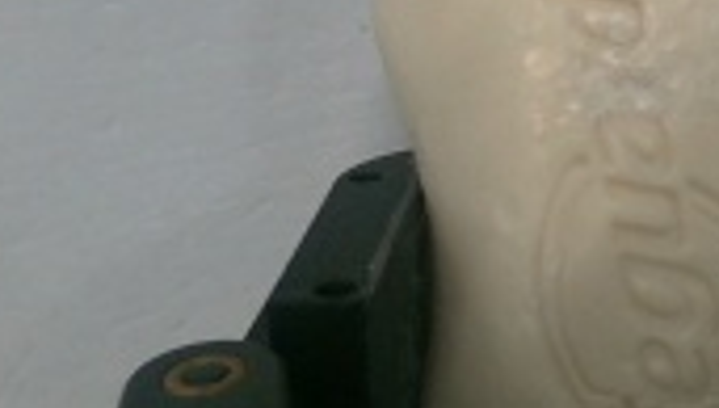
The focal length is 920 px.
<question>Need depth of the soap bar at <624, 267> from the camera. (in centimeters) No need to be exact. Number only.</question>
<answer>7</answer>
<question>Would you say the spot at <523, 321> lies more than 12cm from where the camera is? Write 1 for yes and 0 for no.</question>
<answer>0</answer>
<question>Need depth of the spot at <237, 363> from the camera. (in centimeters) No need to be exact. Number only.</question>
<answer>8</answer>
<question>How far into the scene is the spot at <435, 254>, counting from the camera? (in centimeters) No need to be exact. Number only.</question>
<answer>9</answer>
<question>How far is it from the spot at <115, 191> over to the soap bar at <624, 267>? (in centimeters) No need to be exact. Number only.</question>
<answer>7</answer>
